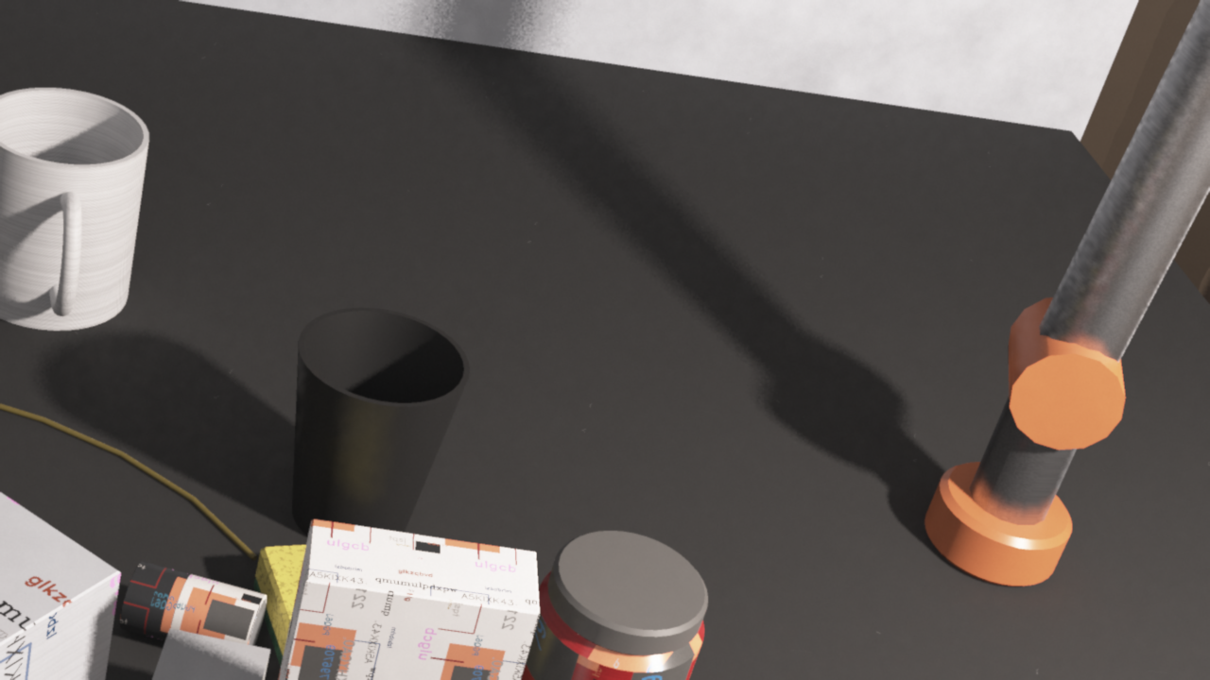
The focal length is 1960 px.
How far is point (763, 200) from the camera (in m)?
1.48
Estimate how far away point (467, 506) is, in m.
1.07
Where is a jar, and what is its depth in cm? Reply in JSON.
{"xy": [617, 612], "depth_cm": 85.7}
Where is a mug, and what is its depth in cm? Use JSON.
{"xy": [67, 206], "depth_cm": 105.6}
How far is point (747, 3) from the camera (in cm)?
161.4
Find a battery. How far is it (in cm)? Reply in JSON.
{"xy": [190, 606], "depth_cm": 90.9}
